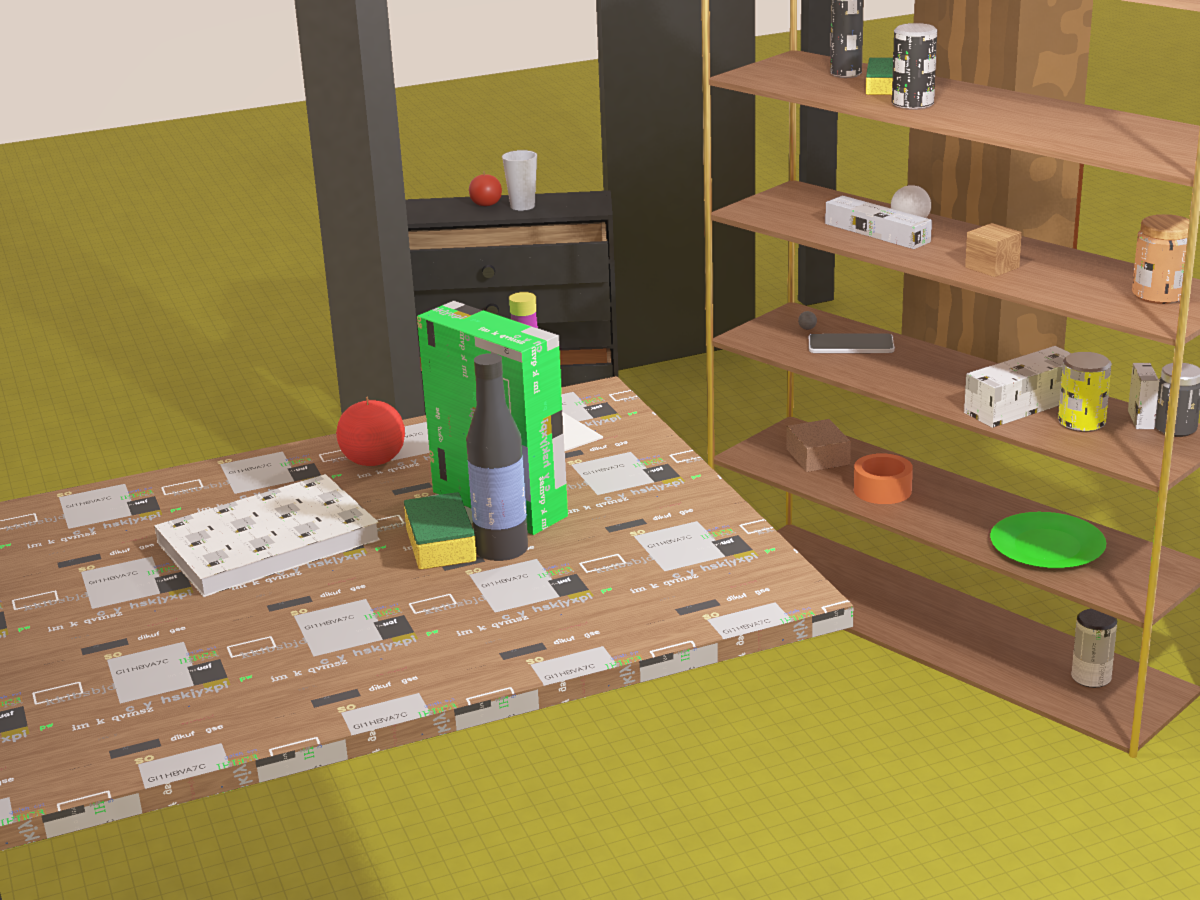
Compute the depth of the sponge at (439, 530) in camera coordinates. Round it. 7 feet.
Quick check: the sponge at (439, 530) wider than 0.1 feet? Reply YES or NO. YES.
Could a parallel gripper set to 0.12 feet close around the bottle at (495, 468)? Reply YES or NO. NO.
